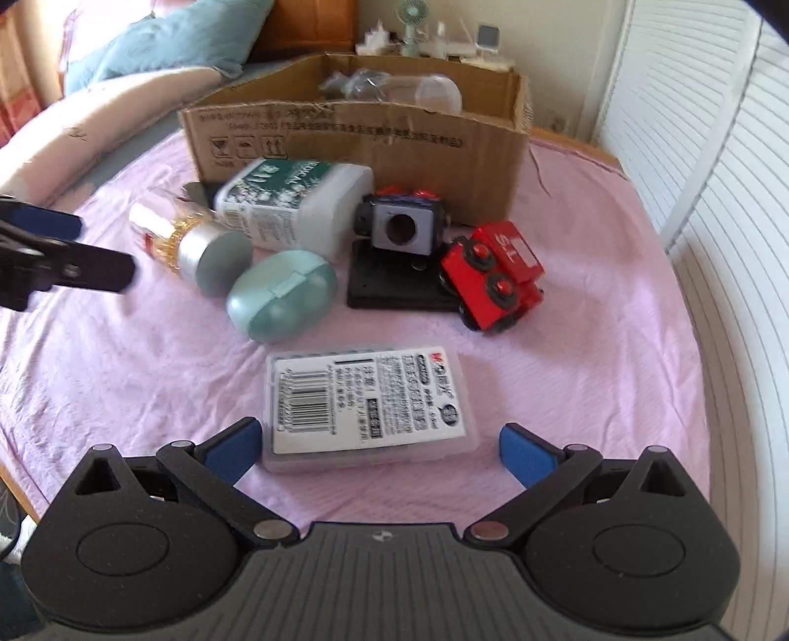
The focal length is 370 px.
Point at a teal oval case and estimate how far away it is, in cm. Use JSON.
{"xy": [284, 296], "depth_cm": 17.0}
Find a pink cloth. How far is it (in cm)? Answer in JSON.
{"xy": [124, 375], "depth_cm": 16.3}
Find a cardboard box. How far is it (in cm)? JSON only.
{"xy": [355, 143], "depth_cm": 20.7}
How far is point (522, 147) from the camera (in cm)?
17.7
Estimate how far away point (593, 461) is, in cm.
7.8
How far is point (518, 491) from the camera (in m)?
0.139
